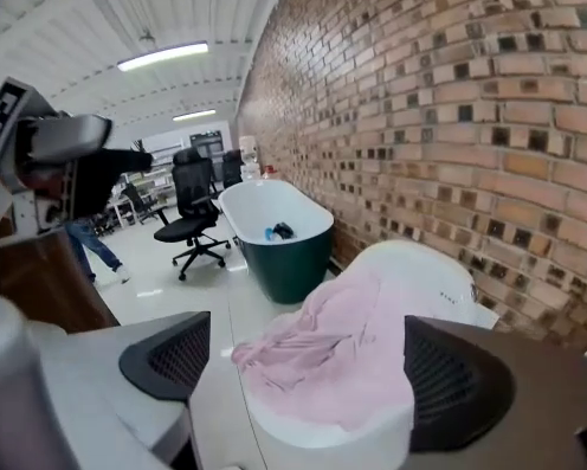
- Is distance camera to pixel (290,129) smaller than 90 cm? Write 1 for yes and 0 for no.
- 0
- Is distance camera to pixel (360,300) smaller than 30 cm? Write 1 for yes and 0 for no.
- 0
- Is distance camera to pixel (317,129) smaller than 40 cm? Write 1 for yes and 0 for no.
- 0
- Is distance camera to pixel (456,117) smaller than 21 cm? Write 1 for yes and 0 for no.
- 0
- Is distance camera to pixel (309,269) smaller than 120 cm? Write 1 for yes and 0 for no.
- 1
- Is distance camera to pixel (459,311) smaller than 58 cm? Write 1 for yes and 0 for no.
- 1
